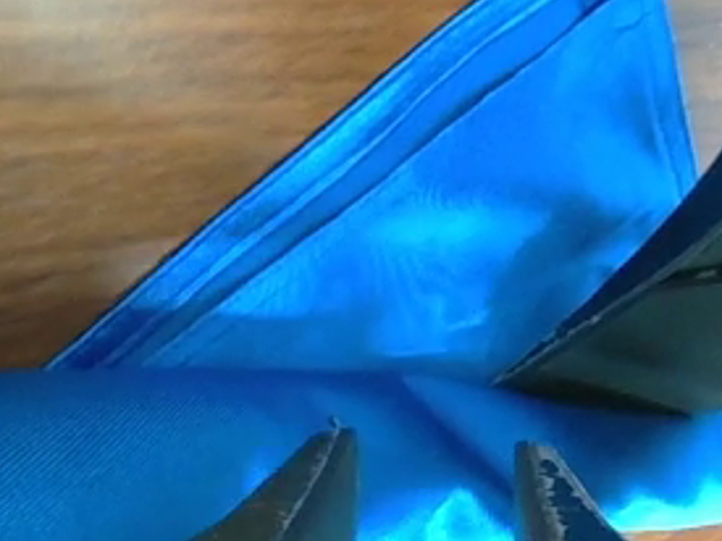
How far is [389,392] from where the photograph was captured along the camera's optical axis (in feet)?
0.638

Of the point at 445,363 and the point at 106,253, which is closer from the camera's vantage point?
the point at 106,253

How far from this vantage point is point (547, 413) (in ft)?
0.716

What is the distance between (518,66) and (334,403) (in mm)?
72

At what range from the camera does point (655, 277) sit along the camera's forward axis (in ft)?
0.616

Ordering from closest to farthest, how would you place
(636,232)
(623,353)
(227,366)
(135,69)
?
(135,69), (227,366), (623,353), (636,232)

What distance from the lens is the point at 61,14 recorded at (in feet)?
0.459

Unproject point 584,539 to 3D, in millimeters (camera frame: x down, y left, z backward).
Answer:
(27, -22, -100)

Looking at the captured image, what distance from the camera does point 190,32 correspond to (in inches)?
5.97

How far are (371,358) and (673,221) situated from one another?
0.064m

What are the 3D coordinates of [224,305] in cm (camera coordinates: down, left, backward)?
(0.6, 2.3, -17.8)

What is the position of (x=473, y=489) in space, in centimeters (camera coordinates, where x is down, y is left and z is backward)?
(4.1, -2.1, -18.8)

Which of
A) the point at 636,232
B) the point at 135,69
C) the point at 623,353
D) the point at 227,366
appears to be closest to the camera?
the point at 135,69

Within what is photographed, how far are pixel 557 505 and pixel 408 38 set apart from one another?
93mm

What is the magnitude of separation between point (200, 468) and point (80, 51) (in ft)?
0.200

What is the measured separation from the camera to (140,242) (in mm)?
164

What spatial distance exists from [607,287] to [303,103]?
0.074 metres

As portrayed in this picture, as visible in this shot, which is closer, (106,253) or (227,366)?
(106,253)

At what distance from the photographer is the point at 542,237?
0.699 feet

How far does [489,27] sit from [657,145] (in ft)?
0.191

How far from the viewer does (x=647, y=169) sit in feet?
0.727

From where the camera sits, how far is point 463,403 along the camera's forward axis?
203mm
